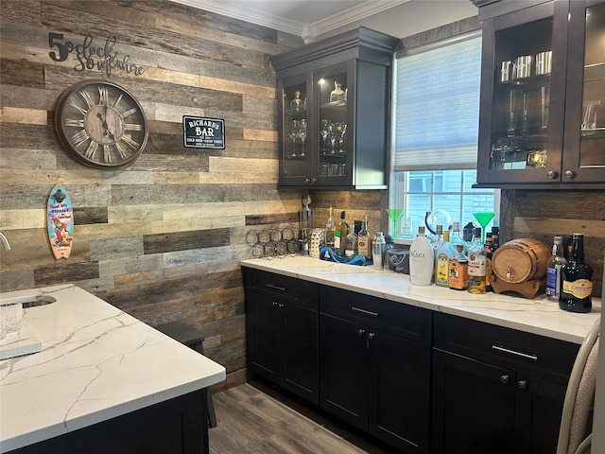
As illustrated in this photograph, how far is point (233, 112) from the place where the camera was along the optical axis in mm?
3188

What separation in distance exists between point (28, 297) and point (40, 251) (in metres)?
0.31

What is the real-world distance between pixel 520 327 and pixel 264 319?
1.82m

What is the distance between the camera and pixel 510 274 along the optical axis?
7.00 feet

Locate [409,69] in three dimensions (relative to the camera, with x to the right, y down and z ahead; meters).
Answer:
(0.71, -1.03, 2.95)

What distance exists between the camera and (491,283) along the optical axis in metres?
2.23

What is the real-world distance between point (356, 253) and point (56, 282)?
1.86m

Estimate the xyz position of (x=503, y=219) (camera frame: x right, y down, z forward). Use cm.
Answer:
(111, -4, 247)

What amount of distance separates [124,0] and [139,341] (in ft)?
6.91

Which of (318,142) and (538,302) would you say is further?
(318,142)

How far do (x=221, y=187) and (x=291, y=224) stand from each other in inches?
27.6

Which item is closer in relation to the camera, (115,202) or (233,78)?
(115,202)

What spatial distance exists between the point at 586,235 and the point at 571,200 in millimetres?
184

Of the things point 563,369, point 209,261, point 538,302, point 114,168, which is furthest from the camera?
point 209,261

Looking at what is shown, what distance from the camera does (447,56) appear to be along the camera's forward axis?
2738 millimetres

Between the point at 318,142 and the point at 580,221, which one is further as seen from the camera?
the point at 318,142

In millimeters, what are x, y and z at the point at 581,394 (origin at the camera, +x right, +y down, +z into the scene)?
(696, 418, 1118)

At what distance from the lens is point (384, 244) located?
9.45 ft

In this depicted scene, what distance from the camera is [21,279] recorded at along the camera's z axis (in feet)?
7.84

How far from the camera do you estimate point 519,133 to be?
2125 millimetres

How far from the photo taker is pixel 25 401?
1162 millimetres

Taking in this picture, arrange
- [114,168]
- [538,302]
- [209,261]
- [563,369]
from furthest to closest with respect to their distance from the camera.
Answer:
[209,261] > [114,168] > [538,302] > [563,369]

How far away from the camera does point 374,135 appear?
299 centimetres
